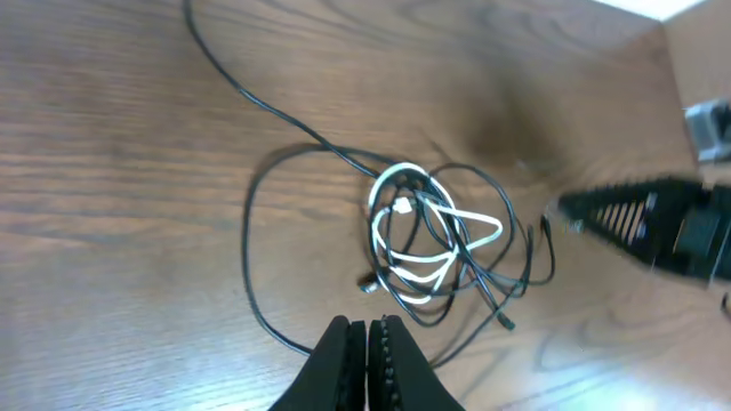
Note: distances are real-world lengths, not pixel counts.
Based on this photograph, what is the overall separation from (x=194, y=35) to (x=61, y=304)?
24.2 centimetres

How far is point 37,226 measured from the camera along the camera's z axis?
0.854ft

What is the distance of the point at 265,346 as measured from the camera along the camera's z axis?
319 millimetres

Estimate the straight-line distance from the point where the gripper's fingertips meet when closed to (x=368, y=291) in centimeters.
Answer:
28.0

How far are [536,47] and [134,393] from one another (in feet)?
2.127

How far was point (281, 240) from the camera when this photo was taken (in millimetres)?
340

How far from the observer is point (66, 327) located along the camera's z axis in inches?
10.21

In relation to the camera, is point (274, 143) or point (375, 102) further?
point (375, 102)

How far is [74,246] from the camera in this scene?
26.8cm

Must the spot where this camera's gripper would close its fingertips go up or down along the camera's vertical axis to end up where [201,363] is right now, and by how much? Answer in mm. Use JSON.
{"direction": "down", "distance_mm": 92}

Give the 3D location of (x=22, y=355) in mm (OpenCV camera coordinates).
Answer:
(-232, 100, 247)

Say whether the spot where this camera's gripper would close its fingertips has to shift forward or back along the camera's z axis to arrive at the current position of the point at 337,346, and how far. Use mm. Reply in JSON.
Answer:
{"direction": "back", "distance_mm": 20}

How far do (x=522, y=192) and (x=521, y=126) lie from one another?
9.6 centimetres

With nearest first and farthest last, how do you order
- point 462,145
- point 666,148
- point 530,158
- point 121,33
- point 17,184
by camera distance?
point 17,184 → point 121,33 → point 462,145 → point 530,158 → point 666,148

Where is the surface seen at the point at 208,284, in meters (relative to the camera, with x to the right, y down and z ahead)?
(-0.132, 0.065, 0.306)

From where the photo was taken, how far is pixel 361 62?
1.351ft

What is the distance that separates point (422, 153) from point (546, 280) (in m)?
0.247

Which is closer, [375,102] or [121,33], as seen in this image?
[121,33]

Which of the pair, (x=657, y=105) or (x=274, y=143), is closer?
(x=274, y=143)

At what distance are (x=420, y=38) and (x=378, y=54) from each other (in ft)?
0.237

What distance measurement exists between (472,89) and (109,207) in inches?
16.62

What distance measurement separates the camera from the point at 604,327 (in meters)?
0.537

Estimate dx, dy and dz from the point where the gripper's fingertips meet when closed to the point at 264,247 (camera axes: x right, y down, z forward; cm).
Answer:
(-9.2, 0.3, 23.6)

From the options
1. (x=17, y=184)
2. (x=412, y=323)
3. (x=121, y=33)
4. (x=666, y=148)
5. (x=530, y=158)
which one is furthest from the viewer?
(x=666, y=148)

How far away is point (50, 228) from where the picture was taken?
10.38 inches

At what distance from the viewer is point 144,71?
0.309m

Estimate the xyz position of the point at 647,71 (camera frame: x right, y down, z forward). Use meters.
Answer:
(0.550, -0.266, 0.724)
